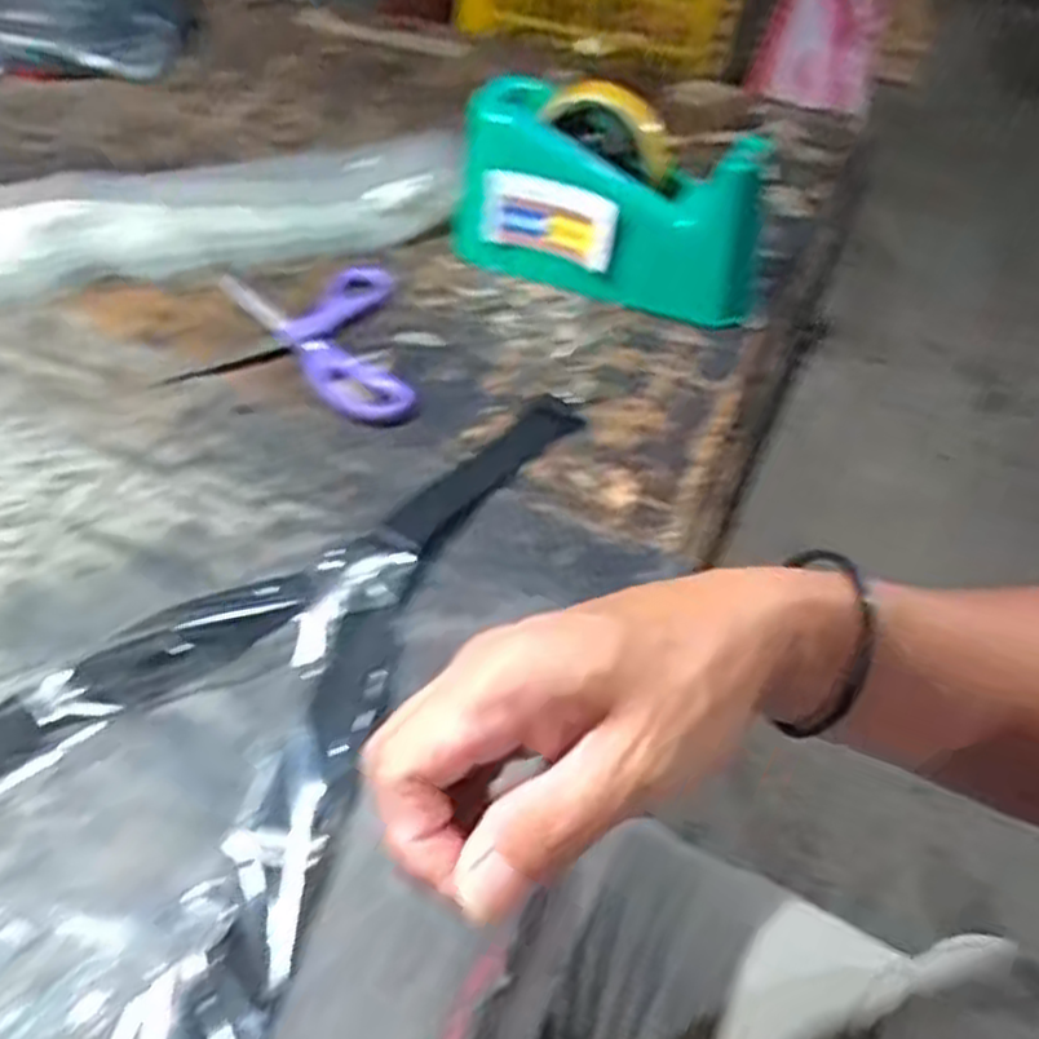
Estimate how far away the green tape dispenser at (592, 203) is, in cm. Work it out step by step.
Edges: (464, 153), (760, 234)
True size across the view ≈ 19.4 cm
Apparent size = sqrt((760 - 464)^2 + (234 - 153)^2) = 307 px
Focal length ≈ 990 px
Depth = focal length * true size / apparent size = 990 * 19.4 / 307 = 62.6 cm
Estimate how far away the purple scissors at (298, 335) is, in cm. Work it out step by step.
Edges: (177, 376), (401, 422)
True size across the view ≈ 13.9 cm
Apparent size = sqrt((401 - 177)^2 + (422 - 376)^2) = 229 px
Depth = focal length * true size / apparent size = 990 * 13.9 / 229 = 60.1 cm
